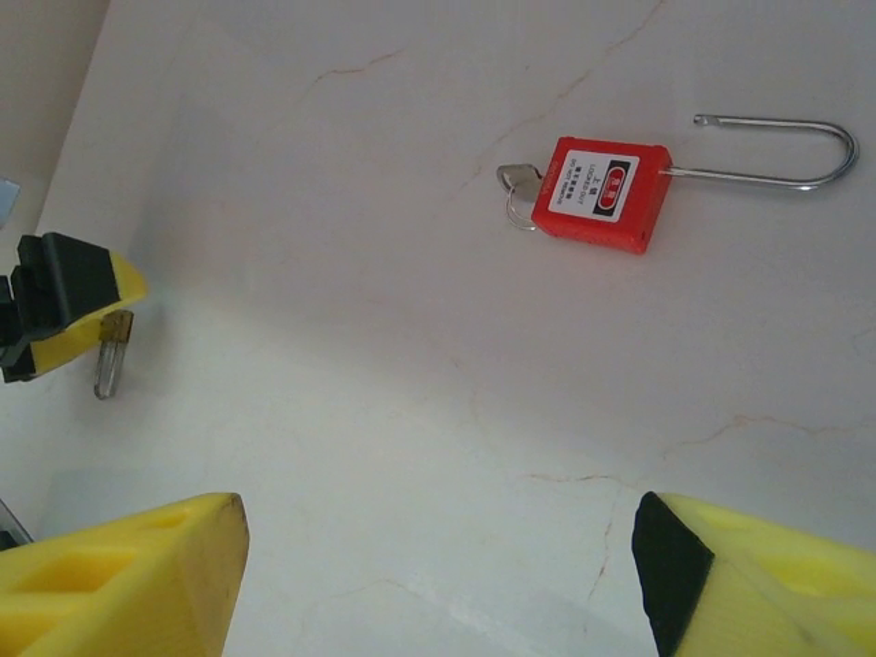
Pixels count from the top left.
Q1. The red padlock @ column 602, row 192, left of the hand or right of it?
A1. Right.

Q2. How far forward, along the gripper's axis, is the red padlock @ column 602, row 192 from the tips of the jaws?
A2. 144 mm.

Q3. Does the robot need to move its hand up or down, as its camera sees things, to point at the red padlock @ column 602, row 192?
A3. Up.

